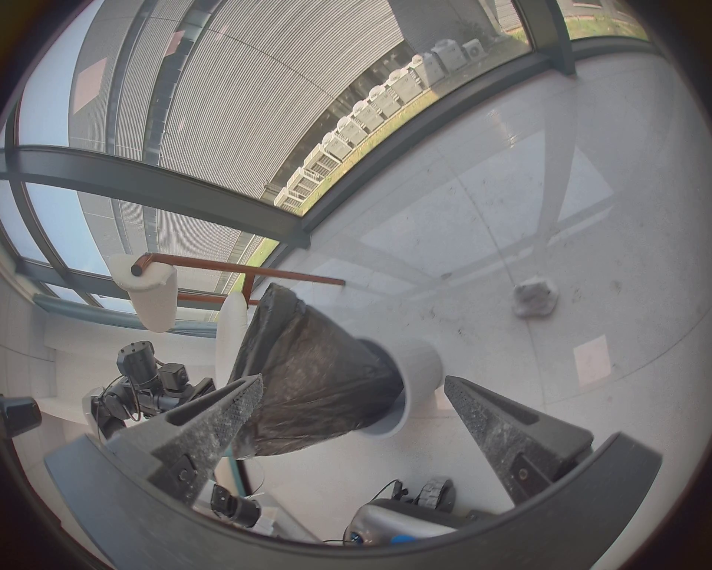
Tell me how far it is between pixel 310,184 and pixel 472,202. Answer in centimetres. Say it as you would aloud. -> seventy-two centimetres
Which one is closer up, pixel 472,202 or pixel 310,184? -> pixel 472,202
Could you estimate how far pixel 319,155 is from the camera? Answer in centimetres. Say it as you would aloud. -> seventy-three centimetres
